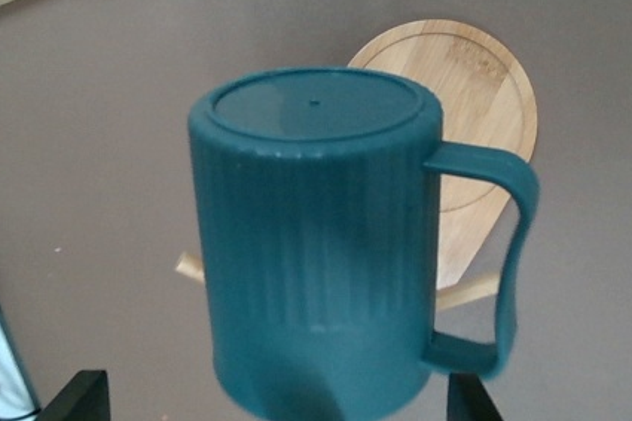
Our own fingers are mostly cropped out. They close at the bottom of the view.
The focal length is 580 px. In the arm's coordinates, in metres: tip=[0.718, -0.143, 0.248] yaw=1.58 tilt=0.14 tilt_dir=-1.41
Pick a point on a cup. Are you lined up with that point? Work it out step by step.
Cup: at (320, 164)
Where the gripper would land: (285, 389)
Error right in the picture: about 0.014 m
Error up in the picture: about 0.070 m
Picture right, in the arm's axes = (cos(yaw), sin(yaw)) = (cos(1.58), sin(1.58)) = (-0.009, 1.000)
Picture up, in the arm's axes = (-sin(yaw), cos(yaw)) = (-1.000, -0.009)
Move = error right * picture right + error up * picture up = 0.014 * (-0.009, 1.000) + 0.070 * (-1.000, -0.009) = (-0.070, 0.013) m
Target = tip + move = (0.718, -0.143) + (-0.070, 0.013) = (0.648, -0.130) m
Distance to move = sqrt((-0.070)^2 + 0.013^2) = 0.071 m
Lined up (within 0.02 m)? 0.071 >= 0.02, so no
